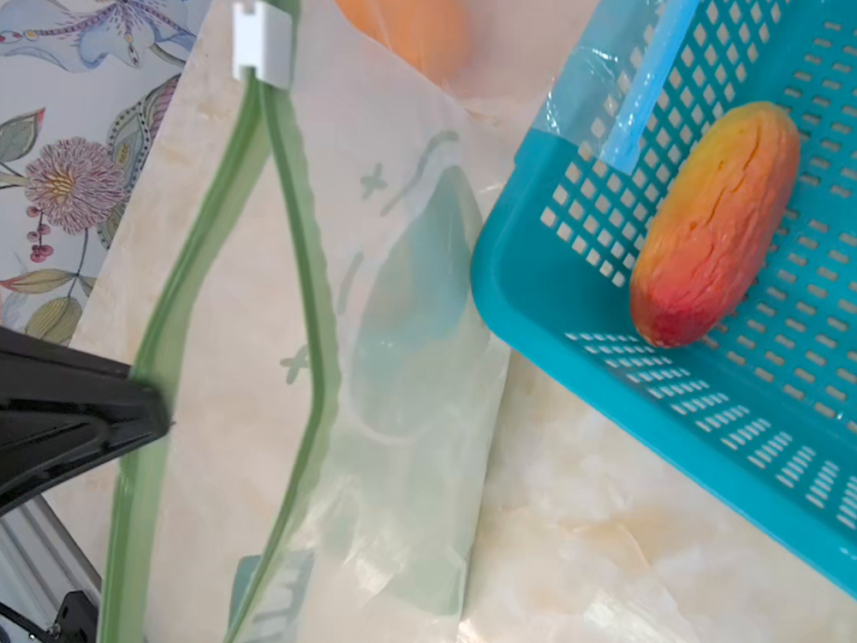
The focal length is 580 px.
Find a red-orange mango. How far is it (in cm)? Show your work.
Position in the image: (716, 221)
Endpoints: (661, 202), (769, 248)
Apparent size = sqrt((769 - 661)**2 + (248 - 202)**2) = 117 px
Actual size ~ 5.1 cm
Depth = focal length * actual size / apparent size = 580 * 5.1 / 117 = 25.3 cm
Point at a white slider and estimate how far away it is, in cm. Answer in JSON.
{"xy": [261, 42], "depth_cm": 13.3}
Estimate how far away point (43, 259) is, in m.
0.587
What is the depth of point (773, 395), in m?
0.276
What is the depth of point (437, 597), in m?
0.335
